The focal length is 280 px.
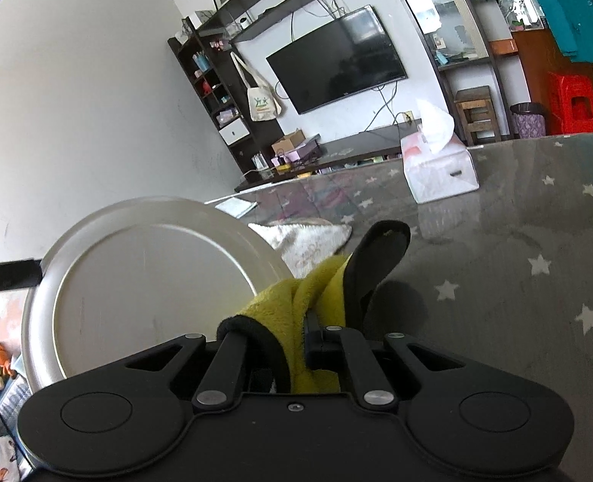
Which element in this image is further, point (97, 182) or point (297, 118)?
point (297, 118)

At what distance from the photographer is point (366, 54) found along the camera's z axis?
5.696 feet

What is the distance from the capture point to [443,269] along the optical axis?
230 millimetres

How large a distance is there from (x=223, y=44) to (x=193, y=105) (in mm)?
644

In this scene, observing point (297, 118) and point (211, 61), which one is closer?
point (211, 61)

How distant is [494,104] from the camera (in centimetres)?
137.8

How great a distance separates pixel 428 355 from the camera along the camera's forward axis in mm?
73

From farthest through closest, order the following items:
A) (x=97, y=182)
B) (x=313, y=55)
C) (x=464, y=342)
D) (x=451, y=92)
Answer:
(x=313, y=55) → (x=97, y=182) → (x=451, y=92) → (x=464, y=342)

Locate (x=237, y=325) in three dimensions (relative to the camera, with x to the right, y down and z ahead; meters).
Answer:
(-0.020, 0.028, 0.091)

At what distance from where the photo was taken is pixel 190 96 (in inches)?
90.01

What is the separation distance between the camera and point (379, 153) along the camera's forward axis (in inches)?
68.74

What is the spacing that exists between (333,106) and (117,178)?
1.85 metres

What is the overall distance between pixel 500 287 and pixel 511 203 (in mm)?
125

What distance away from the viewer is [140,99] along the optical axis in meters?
1.91

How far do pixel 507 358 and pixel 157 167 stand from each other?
7.926 feet

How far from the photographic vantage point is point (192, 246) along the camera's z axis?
173mm

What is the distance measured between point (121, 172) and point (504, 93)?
2690mm

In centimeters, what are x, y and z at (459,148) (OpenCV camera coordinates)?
(18.7, -10.7, 27.8)

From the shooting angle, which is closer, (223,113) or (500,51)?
(500,51)

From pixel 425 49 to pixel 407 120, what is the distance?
75.5 cm

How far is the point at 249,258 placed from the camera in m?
0.18

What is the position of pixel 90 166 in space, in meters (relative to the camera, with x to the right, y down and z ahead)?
(-1.527, -0.558, 1.646)

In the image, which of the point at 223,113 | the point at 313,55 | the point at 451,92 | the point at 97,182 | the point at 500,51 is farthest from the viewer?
the point at 223,113
